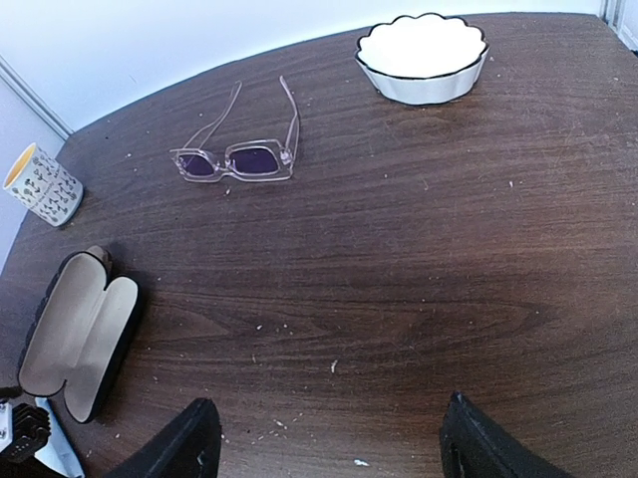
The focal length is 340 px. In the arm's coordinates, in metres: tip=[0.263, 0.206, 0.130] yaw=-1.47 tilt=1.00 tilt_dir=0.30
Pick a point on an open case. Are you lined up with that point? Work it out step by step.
Open case: at (75, 334)
Going straight down, the gripper lands at: (389, 419)
Offset right in the picture ≈ -0.296 m
Offset up in the picture ≈ 0.060 m
Picture right, in the arm's axes = (cos(yaw), sin(yaw)) = (cos(-1.47), sin(-1.47)) = (0.101, -0.995)
Picture up, in the arm's axes = (-sin(yaw), cos(yaw)) = (0.995, 0.101)
Move = offset right × picture right + offset up × picture up = -0.296 × (0.101, -0.995) + 0.060 × (0.995, 0.101) = (0.030, 0.301) m
Goal = tip + move = (0.263, 0.206) + (0.030, 0.301) = (0.293, 0.507) m
Distance to move = √(0.030² + 0.301²) = 0.302 m
Lined up (within 0.02 m)? 0.302 ≥ 0.02, so no
